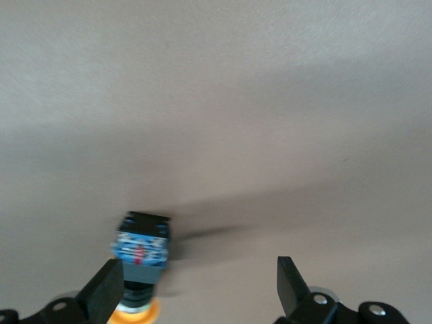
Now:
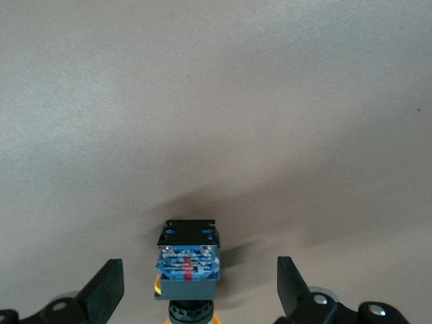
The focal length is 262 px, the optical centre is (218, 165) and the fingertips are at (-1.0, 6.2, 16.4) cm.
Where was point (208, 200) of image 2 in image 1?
[172, 201]
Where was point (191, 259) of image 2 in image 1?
[143, 247]
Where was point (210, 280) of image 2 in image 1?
[156, 267]
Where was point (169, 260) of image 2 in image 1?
[124, 244]
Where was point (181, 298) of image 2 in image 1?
[128, 279]
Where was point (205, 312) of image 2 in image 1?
[147, 294]
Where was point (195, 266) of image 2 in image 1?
[146, 253]
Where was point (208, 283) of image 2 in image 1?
[154, 270]
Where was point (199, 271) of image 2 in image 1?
[148, 258]
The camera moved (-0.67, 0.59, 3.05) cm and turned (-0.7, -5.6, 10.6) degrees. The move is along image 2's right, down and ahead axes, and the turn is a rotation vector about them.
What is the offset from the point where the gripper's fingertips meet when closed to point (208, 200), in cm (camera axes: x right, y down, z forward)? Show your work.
Match in image 1: (172, 201)
Lens distortion: small
Corrected for the turn = (172, 201) rotated by (0.7, 5.6, -10.6) degrees = (205, 203)
Parallax in x = 205 - 208 = -3 px, too small to triangulate
Depth ≈ 16.6 cm
Right of the camera = (x - centre x) · depth / focal length = (208 - 218) · 16.6 / 262 = -0.6 cm
Down from the camera = (y - centre y) · depth / focal length = (200 - 165) · 16.6 / 262 = 2.2 cm
From the fingertips = (right, down, depth) - fingertips = (-0.6, 2.2, 16.6) - (-1.0, 6.2, 16.4) = (0.4, -4.0, 0.2) cm
Would closing now pinch that exact spot? no
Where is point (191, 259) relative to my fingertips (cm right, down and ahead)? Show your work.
Match in image 1: (143, 247)
Lens distortion: small
Corrected for the turn = (143, 247) rotated by (0.7, 5.6, -10.6) degrees = (186, 252)
Parallax in y = 252 - 259 = -7 px, too small to triangulate
Depth ≈ 15.1 cm
Right of the camera = (x - centre x) · depth / focal length = (191 - 218) · 15.1 / 262 = -1.6 cm
Down from the camera = (y - centre y) · depth / focal length = (259 - 165) · 15.1 / 262 = 5.4 cm
From the fingertips = (right, down, depth) - fingertips = (-1.6, 5.4, 15.1) - (-1.0, 6.2, 16.4) = (-0.6, -0.8, -1.3) cm
Would closing now pinch that exact spot? yes
